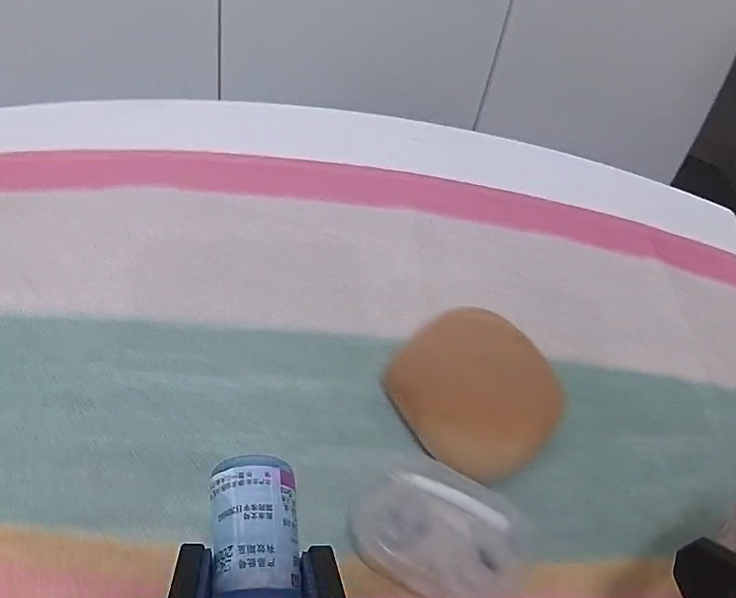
Query: Which is farther out, pixel 132,482 or pixel 340,161?
Result: Pixel 340,161.
Query: Which is farther out, pixel 76,366 or pixel 414,181?
Result: Pixel 414,181.
Query: Which is farther out, pixel 583,10 or pixel 646,375?
Result: Pixel 583,10.
